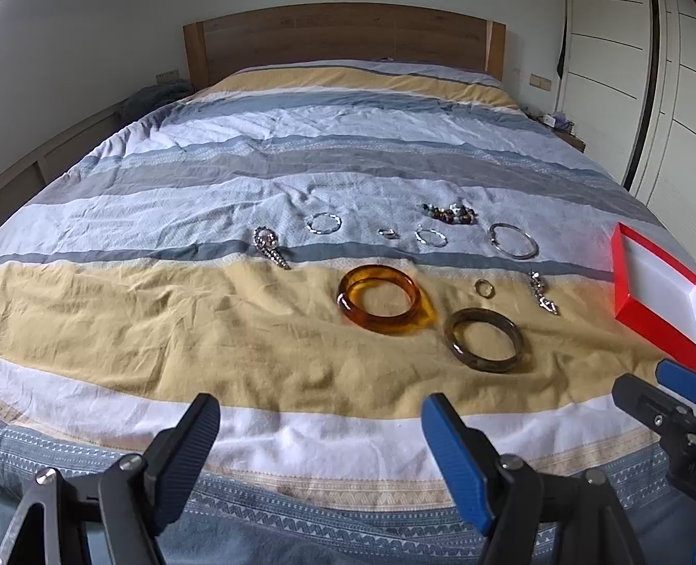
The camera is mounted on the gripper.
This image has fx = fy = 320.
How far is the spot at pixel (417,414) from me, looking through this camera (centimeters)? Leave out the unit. 21.0
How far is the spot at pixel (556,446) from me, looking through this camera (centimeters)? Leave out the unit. 17.8
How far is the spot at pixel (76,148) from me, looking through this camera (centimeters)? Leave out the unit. 113.2
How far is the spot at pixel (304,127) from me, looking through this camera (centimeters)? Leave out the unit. 73.2
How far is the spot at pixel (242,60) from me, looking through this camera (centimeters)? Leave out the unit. 147.9
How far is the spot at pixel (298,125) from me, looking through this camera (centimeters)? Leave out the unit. 75.5
